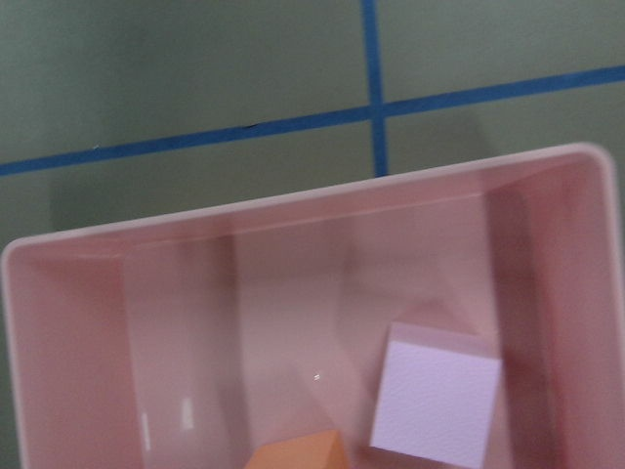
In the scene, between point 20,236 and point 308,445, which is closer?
point 308,445

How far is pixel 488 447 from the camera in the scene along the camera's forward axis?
1.007 feet

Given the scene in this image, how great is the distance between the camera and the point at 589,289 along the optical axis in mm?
231

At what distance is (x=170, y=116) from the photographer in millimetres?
351

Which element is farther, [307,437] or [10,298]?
[307,437]

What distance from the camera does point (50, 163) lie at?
0.372 metres

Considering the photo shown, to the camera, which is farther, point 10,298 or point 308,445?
point 308,445

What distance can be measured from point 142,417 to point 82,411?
60mm

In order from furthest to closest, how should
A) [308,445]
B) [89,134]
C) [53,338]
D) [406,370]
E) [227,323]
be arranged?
1. [89,134]
2. [227,323]
3. [308,445]
4. [53,338]
5. [406,370]

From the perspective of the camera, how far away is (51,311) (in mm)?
291

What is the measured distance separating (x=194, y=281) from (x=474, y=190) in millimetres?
212

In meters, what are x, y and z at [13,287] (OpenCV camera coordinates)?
(-0.178, 0.033, 0.267)

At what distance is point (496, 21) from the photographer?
0.998ft

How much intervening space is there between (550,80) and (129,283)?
1.110 feet

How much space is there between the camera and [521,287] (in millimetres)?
301

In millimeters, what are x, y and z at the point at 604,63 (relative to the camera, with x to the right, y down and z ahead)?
(190, -110, 292)

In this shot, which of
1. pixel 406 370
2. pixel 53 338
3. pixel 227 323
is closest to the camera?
pixel 406 370

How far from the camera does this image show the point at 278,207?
0.803 feet

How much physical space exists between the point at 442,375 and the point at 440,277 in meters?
0.078

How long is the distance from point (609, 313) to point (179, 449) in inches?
12.12

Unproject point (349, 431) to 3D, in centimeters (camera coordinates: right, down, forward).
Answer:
(2.6, 14.3, 32.5)

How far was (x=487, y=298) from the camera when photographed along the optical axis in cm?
30.5

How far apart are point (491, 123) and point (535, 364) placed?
0.541ft
